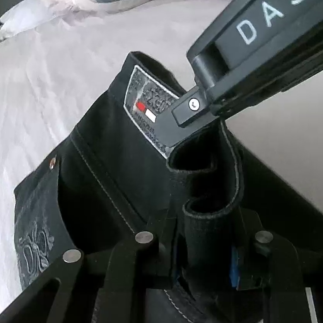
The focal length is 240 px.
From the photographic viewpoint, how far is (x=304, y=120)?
30.1 cm

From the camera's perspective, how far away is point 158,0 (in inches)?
33.84

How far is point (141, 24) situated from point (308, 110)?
625 mm

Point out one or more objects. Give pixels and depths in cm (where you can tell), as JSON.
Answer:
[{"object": "white bed sheet", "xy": [48, 82], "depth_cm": 51.5}, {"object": "black pants", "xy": [102, 190]}]

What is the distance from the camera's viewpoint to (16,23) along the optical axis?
3.506 ft

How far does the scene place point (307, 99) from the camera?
329 mm

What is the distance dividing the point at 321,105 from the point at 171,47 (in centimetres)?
38.1

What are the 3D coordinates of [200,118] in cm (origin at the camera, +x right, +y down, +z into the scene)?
(1.4, -1.6, 8.5)

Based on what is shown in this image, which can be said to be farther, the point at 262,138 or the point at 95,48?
the point at 95,48

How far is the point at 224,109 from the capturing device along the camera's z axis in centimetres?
7.7

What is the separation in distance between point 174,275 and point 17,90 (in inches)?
24.66

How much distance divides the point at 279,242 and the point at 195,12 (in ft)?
2.795

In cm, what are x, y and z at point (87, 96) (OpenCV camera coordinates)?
(-14.6, -11.9, 43.3)

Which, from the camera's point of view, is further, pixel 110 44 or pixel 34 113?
pixel 110 44

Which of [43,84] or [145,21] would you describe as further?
[145,21]

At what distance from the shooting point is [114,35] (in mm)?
657

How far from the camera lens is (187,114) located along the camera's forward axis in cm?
8.6

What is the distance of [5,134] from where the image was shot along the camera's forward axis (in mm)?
395
